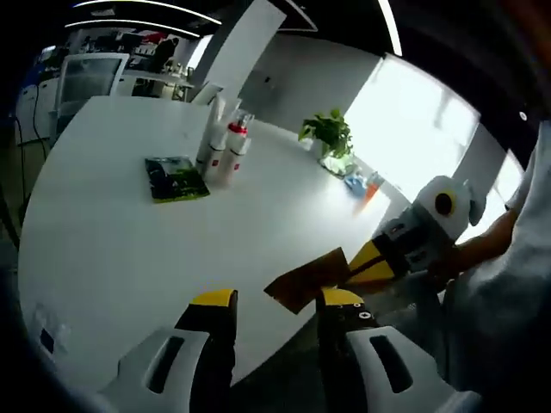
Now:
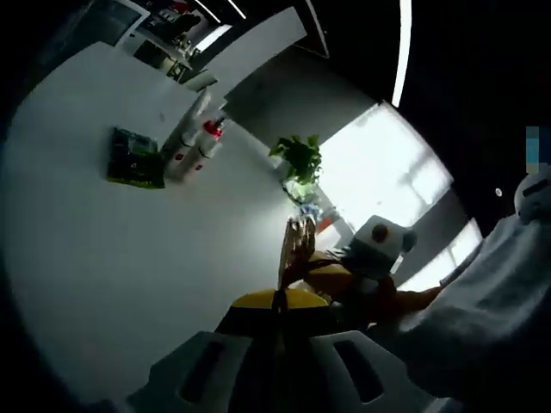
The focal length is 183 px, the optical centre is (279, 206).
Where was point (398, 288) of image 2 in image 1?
[458, 242]
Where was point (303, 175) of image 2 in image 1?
[337, 149]
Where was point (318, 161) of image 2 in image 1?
[346, 131]
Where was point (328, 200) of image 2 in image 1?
[368, 167]
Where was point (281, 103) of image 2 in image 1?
[292, 87]
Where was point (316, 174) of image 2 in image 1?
[349, 144]
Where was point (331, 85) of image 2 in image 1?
[331, 55]
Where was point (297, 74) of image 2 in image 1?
[295, 55]
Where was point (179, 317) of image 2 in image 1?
[251, 306]
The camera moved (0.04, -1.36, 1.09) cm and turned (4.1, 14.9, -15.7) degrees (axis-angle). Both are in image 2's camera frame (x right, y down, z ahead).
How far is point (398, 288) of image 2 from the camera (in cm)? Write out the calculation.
In image 1: (458, 242)
Lens distortion: too large to triangulate
Depth by eye: about 203.6 cm
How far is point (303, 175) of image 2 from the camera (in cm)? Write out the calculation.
In image 1: (337, 149)
Lens distortion: small
Without the rotation = (337, 149) rotated by (-4.1, -14.9, 15.7) degrees = (298, 176)
Disparity in x = 298 - 303 = -5 px, too small to triangulate
Depth by eye: about 121.7 cm
